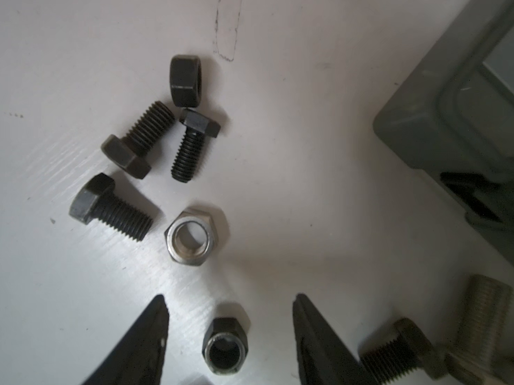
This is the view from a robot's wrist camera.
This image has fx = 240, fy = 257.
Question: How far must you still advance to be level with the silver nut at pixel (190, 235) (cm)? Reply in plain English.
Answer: To be level with the silver nut at pixel (190, 235), the gripper must still advance 3.7 cm.

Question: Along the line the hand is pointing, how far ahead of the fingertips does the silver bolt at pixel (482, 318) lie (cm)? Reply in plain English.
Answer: The forward distance from the fingertips along the gripper's pointing direction to the silver bolt at pixel (482, 318) is 1.6 cm.

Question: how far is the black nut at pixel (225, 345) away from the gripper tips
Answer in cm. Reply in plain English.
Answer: The gap from the gripper tips to the black nut at pixel (225, 345) is around 3.9 cm.

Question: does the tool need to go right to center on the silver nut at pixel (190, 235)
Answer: No

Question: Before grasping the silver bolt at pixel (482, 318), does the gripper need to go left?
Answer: No

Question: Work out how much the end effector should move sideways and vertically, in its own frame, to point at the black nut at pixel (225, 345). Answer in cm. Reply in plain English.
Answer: Aligning the claw with the black nut at pixel (225, 345) in the gripper frame takes 0.1 cm left and 3.8 cm down.

